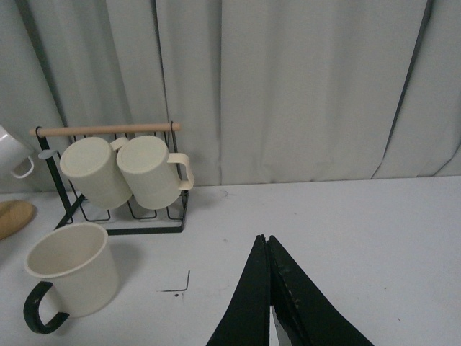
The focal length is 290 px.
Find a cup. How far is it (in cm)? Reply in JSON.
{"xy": [71, 271], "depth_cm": 31.7}
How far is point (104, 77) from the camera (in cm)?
48.2
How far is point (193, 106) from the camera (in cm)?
52.0
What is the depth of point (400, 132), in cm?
55.9
